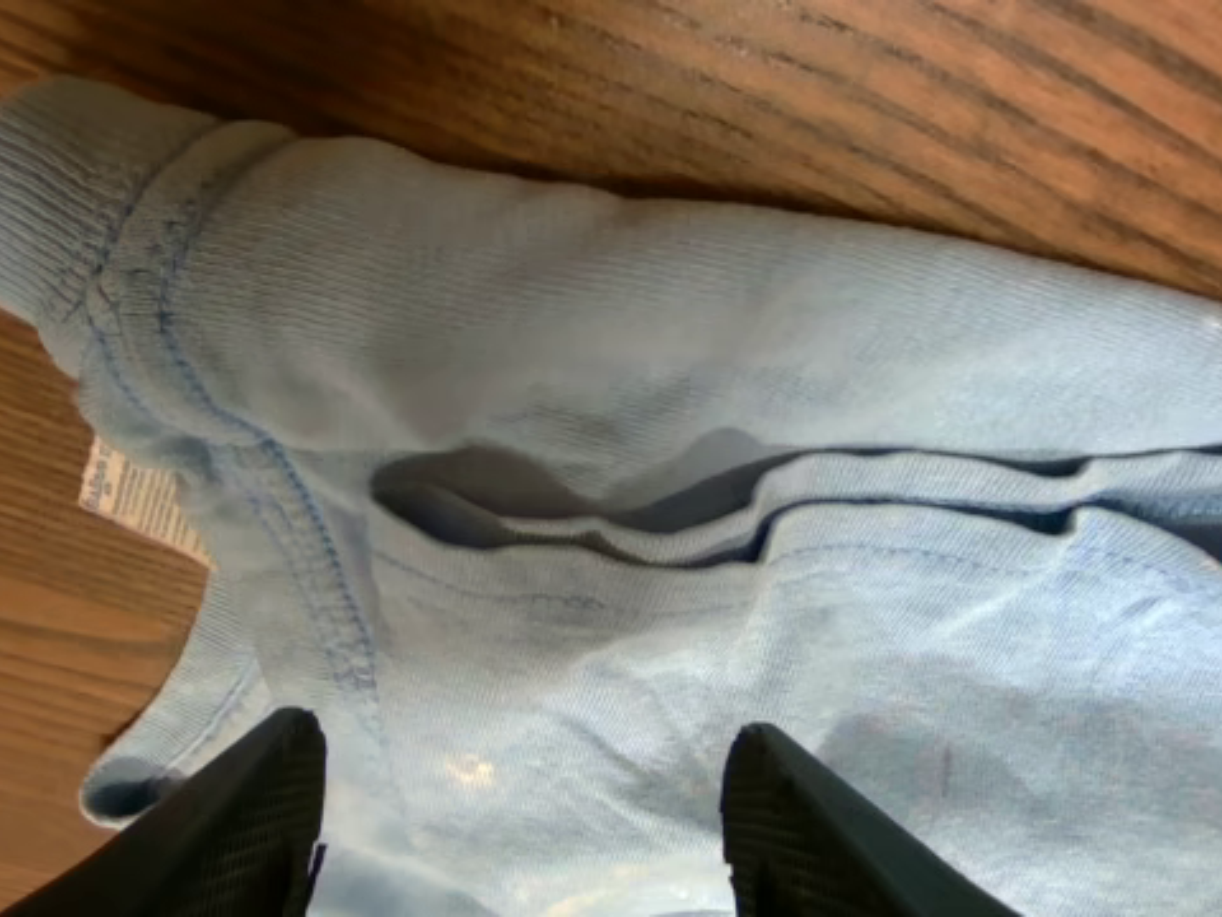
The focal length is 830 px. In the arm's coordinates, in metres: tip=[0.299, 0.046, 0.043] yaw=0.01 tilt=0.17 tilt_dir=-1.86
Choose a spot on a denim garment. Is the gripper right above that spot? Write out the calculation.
Denim garment: at (660, 469)
Where the gripper would land: (539, 509)
Error right in the image ≈ 0.018 m
Error up in the image ≈ 0.010 m
Image right, in the arm's axes = (cos(yaw), sin(yaw)) = (cos(0.01), sin(0.01)) = (1.000, 0.010)
Image up, in the arm's axes = (-sin(yaw), cos(yaw)) = (-0.010, 1.000)
Move = error right × image right + error up × image up = 0.018 × (1.000, 0.010) + 0.010 × (-0.010, 1.000) = (0.018, 0.010) m
New position = tip + move = (0.299, 0.046) + (0.018, 0.010) = (0.317, 0.056) m
Distance to move = √(0.018² + 0.010²) = 0.021 m
Lined up (within 0.02 m)? 0.021 ≥ 0.02, so no
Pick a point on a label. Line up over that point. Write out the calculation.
Label: at (128, 492)
Where the gripper would land: (539, 509)
Error right in the image ≈ -0.071 m
Error up in the image ≈ -0.005 m, after correcting for the viewing angle (in raw pixels, the point is above the landing spot)
Image right, in the arm's axes = (cos(yaw), sin(yaw)) = (cos(0.01), sin(0.01)) = (1.000, 0.010)
Image up, in the arm's axes = (-sin(yaw), cos(yaw)) = (-0.010, 1.000)
Move = error right × image right + error up × image up = -0.071 × (1.000, 0.010) + (-0.005) × (-0.010, 1.000) = (-0.071, -0.006) m
New position = tip + move = (0.299, 0.046) + (-0.071, -0.006) = (0.228, 0.040) m
Distance to move = √((-0.071)² + (-0.006)²) = 0.071 m
Lined up before moving (within 0.02 m)? 0.071 ≥ 0.02, so no
